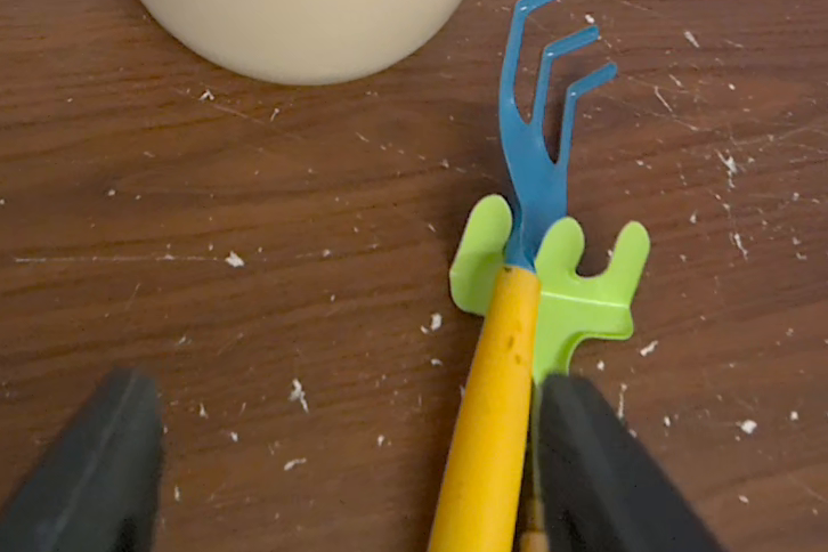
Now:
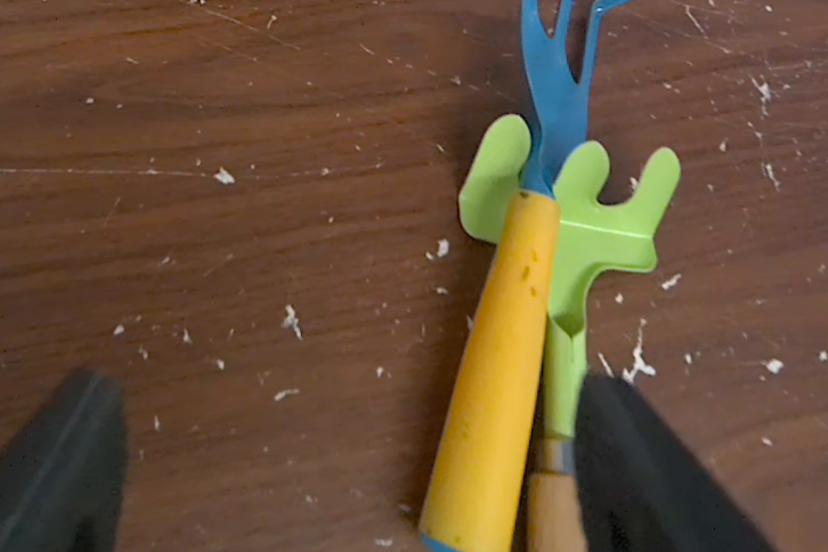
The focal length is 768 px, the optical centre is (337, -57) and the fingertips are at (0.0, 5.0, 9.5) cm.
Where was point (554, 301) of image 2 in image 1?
[538, 368]
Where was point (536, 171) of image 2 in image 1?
[518, 247]
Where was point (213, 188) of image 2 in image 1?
[225, 271]
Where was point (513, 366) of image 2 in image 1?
[502, 429]
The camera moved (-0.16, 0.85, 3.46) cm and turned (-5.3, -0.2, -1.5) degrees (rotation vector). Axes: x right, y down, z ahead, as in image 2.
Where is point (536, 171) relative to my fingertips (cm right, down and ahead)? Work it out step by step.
Same point in image 1: (518, 247)
Lens distortion: small
Without the rotation = (518, 247) rotated by (5.3, 0.2, 1.5) degrees = (508, 172)
Disparity in x = 508 - 536 = -28 px
Pixels from centre = 508 - 337 = 171 px
Depth = (focal length × move right - pixels from centre × move ahead) / disparity = (768 × (-0.16) - 171 × 3.46) / (-28) = (-122.88 - 591.66) / (-28) = -714.54 / (-28) = 25.5 cm
Right of the camera ≈ 6.6 cm
Down from the camera ≈ 7.0 cm
Offset = (right, down, depth) - fingertips = (6.6, 7.0, 25.5) - (0.0, 5.0, 9.5) = (6.6, 2.0, 16.0) cm
Between the fingers? no
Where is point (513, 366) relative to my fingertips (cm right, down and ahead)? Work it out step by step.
Same point in image 1: (502, 429)
Lens distortion: small
Without the rotation = (502, 429) rotated by (5.3, 0.2, 1.5) degrees = (485, 339)
Disparity in x = 485 - 513 = -28 px
Pixels from centre = 485 - 337 = 148 px
Depth = (focal length × move right - pixels from centre × move ahead) / disparity = (768 × (-0.16) - 148 × 3.46) / (-28) = (-122.88 - 512.08) / (-28) = -634.96 / (-28) = 22.7 cm
Right of the camera ≈ 5.2 cm
Down from the camera ≈ 11.6 cm
Offset = (right, down, depth) - fingertips = (5.2, 11.6, 22.7) - (0.0, 5.0, 9.5) = (5.2, 6.6, 13.2) cm
Between the fingers? no
